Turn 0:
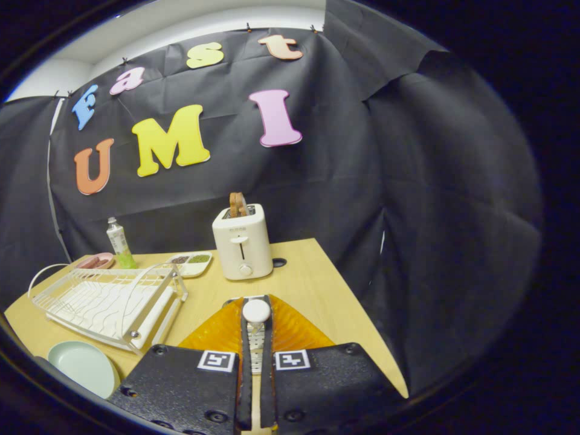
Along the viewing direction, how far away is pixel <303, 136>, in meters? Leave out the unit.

0.72

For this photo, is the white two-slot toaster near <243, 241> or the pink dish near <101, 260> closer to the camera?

white two-slot toaster

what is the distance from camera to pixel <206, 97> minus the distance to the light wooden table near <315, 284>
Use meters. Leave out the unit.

0.23

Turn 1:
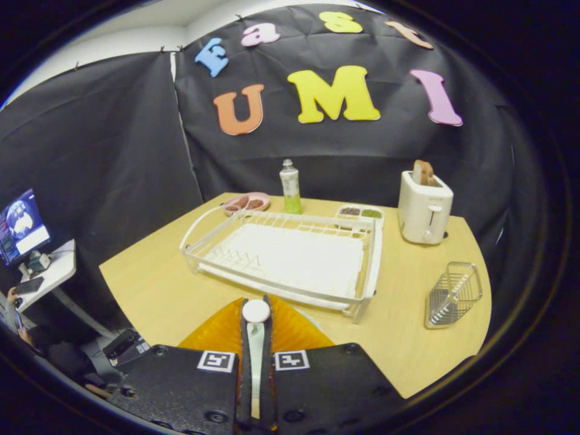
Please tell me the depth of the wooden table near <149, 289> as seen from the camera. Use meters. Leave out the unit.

0.36

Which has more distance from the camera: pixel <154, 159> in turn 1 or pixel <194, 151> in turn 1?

pixel <194, 151> in turn 1

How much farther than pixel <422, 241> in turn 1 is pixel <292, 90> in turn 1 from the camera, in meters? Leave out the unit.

0.26

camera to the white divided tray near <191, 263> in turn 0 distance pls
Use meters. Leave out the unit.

0.52

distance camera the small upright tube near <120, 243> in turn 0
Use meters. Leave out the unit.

0.44

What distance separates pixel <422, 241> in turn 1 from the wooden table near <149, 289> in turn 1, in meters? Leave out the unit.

0.74

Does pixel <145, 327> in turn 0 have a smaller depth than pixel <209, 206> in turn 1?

Yes.

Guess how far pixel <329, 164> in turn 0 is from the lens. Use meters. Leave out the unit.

0.75

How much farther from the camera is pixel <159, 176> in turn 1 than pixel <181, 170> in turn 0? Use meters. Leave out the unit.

0.18

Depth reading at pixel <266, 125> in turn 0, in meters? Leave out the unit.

0.68

